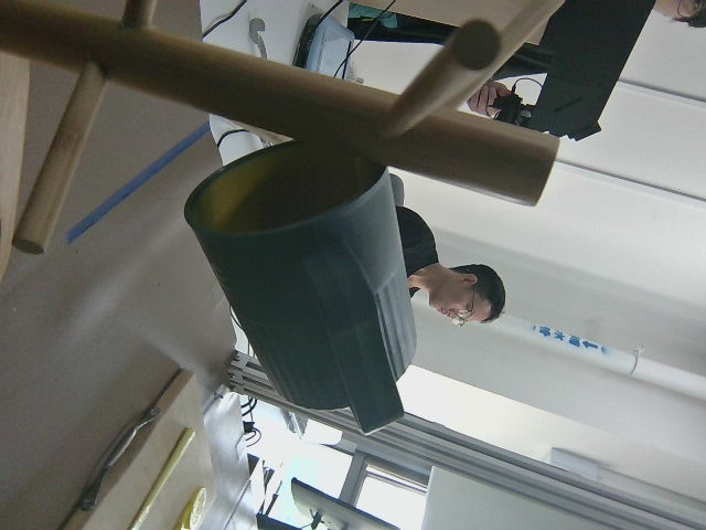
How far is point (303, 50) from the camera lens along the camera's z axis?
913 mm

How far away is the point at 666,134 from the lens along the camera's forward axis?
218.0 cm

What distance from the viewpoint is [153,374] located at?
559mm

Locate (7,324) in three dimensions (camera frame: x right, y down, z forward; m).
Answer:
(-0.234, 0.038, 0.345)

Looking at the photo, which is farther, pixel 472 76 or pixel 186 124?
pixel 186 124

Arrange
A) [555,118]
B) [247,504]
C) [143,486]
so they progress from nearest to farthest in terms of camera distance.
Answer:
[143,486] < [555,118] < [247,504]

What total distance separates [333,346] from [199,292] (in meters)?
0.444

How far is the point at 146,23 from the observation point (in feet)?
0.644

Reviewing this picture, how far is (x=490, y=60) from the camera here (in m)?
0.116

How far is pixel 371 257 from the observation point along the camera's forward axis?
191 millimetres

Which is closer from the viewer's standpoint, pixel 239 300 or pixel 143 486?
pixel 239 300

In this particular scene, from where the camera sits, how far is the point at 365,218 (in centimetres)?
18.4

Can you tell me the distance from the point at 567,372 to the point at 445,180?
2.811 meters

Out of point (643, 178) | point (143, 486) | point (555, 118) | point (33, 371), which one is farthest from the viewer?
point (643, 178)

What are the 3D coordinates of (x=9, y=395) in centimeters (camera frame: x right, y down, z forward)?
(-24.6, 9.1, 36.5)

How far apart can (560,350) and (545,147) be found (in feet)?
9.173

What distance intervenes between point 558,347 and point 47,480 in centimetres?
264.8

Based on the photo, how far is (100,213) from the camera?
40.1 centimetres

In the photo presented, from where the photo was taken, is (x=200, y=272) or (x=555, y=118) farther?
(x=555, y=118)

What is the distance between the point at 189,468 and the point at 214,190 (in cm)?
58.4

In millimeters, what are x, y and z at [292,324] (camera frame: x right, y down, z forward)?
(-23, 21, 195)

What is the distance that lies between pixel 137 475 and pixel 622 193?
2.487 m

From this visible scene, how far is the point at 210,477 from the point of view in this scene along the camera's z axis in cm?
78.1
